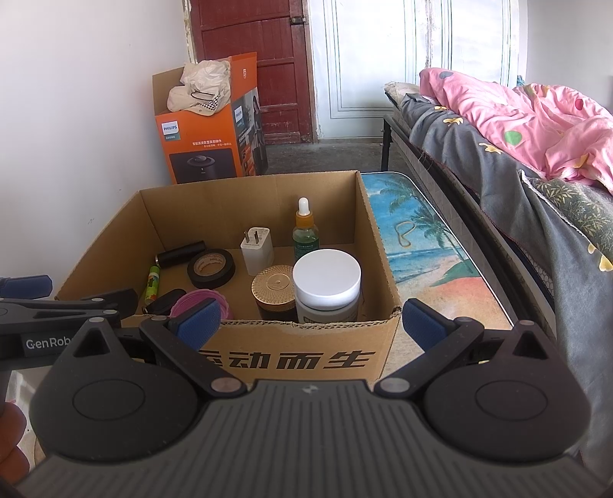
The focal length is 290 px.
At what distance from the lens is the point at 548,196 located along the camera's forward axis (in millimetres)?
346

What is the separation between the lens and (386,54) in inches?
63.85

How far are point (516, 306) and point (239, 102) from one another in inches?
51.28

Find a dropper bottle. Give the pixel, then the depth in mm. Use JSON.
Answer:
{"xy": [305, 232], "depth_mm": 332}

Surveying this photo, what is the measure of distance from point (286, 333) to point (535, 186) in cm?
47.0

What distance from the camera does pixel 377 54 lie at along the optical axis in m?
1.629

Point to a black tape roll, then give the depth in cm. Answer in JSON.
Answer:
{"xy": [211, 268], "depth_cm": 36.2}

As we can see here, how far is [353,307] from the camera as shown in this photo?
20.9 cm

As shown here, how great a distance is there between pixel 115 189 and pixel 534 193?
137.1cm

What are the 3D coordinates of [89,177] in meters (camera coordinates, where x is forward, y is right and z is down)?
(0.848, -0.848, -0.223)

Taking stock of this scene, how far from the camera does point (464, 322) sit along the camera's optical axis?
0.083m

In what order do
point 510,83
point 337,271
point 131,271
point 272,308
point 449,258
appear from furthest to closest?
point 510,83
point 449,258
point 131,271
point 272,308
point 337,271

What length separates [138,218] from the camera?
347 mm

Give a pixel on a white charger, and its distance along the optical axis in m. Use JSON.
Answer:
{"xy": [257, 250], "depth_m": 0.335}

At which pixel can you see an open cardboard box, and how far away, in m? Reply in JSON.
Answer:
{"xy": [379, 337], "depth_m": 0.183}

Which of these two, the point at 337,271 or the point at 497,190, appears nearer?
the point at 337,271

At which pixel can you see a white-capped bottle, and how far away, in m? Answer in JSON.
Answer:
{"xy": [326, 285], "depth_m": 0.200}

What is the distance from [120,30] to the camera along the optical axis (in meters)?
0.850

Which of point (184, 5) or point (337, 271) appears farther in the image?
point (184, 5)

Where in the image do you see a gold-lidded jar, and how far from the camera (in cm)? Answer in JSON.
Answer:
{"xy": [275, 290], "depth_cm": 28.1}

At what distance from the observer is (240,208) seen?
370 millimetres

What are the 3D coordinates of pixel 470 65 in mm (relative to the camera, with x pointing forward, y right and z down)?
(1599, 1184, -1250)

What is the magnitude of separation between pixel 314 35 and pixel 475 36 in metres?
1.182
